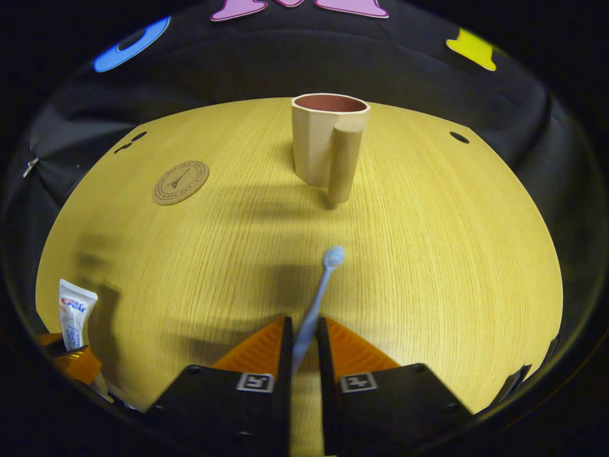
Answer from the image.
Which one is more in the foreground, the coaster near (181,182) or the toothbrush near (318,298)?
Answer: toothbrush
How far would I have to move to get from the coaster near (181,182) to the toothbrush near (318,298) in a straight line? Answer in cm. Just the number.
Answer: 24.1
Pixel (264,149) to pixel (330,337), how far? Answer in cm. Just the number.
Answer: 27.4
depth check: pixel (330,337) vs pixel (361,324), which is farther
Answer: pixel (361,324)
